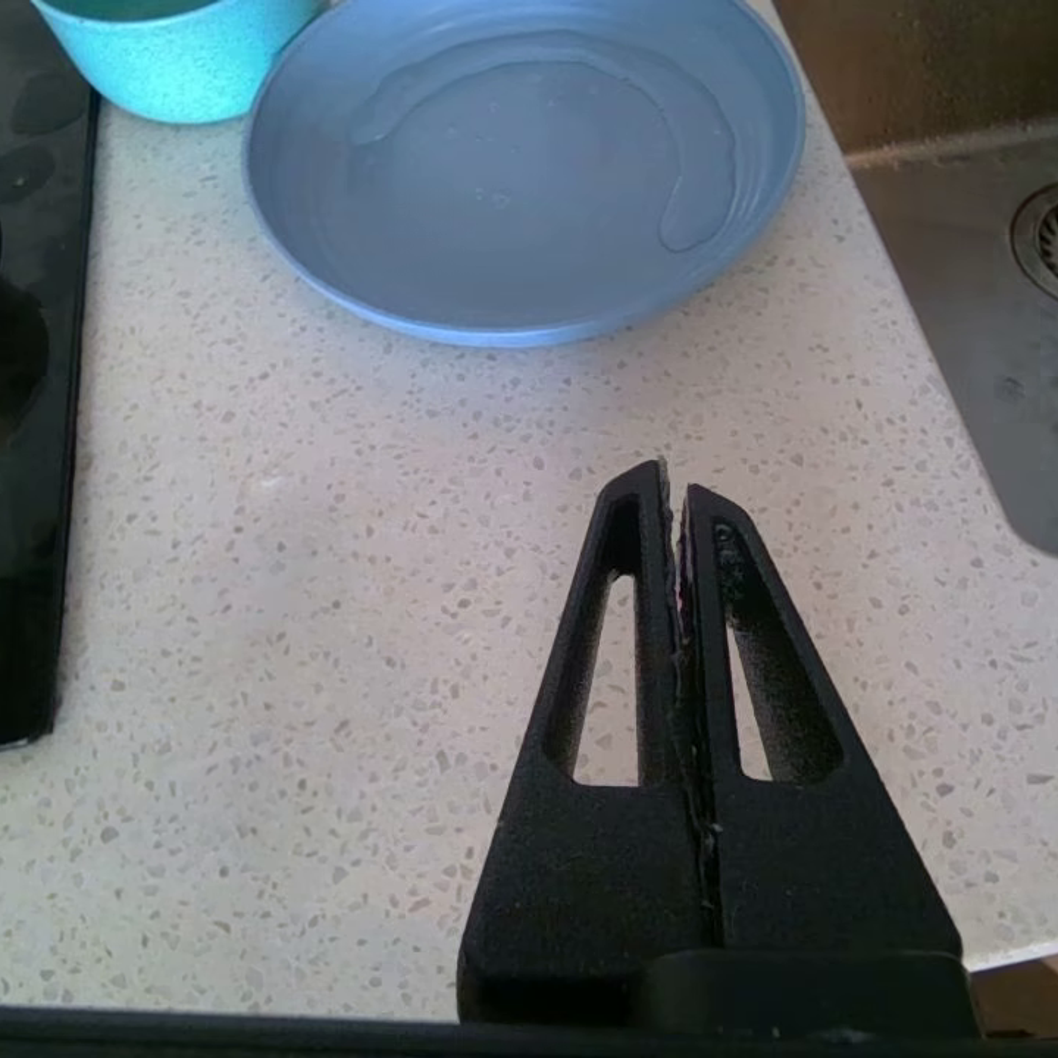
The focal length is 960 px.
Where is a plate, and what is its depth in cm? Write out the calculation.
Position in the image: (528, 163)
Edges: (243, 174), (795, 174)
Size in pixels = 795 - 243 = 552 px
True size ≈ 20.2 cm
Distance = focal length · true size / size in pixels = 960 · 20.2 / 552 = 35.1 cm
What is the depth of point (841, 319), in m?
0.331
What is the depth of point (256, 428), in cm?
32.4
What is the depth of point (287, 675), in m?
0.282
